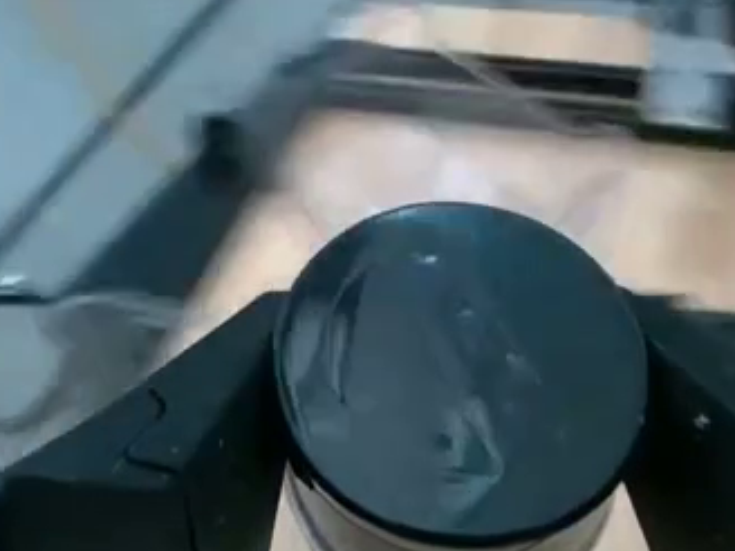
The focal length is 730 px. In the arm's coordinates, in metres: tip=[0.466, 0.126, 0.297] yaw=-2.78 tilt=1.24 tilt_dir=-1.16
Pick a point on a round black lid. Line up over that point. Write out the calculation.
Round black lid: pixel (462, 375)
Spot straight below the gripper: (435, 312)
Error right in the picture ≈ 0.003 m
Error up in the picture ≈ -0.024 m
Picture right, in the arm's axes = (cos(yaw), sin(yaw)) = (cos(-2.78), sin(-2.78)) = (-0.935, -0.354)
Picture up, in the arm's axes = (-sin(yaw), cos(yaw)) = (0.354, -0.935)
Move = error right × picture right + error up × picture up = 0.003 × (-0.935, -0.354) + (-0.024) × (0.354, -0.935) = (-0.011, 0.021) m
New position = tip + move = (0.466, 0.126) + (-0.011, 0.021) = (0.455, 0.147) m
Length of the move = √((-0.011)² + 0.021²) = 0.024 m
Lined up before moving (within 0.02 m)? 0.024 ≥ 0.02, so no
